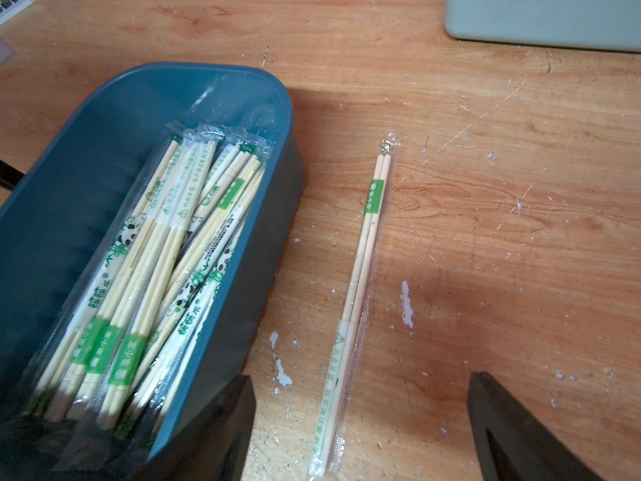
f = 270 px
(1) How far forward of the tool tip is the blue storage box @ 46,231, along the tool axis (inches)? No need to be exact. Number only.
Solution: 4
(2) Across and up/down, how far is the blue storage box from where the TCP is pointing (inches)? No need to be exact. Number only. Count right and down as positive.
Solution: -8, 0
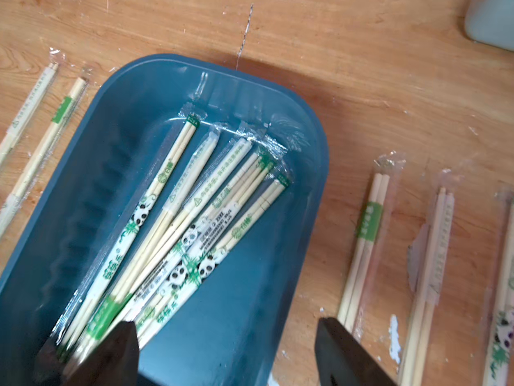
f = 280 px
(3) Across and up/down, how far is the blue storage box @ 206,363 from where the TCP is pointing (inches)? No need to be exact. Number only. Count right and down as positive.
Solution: -1, 5
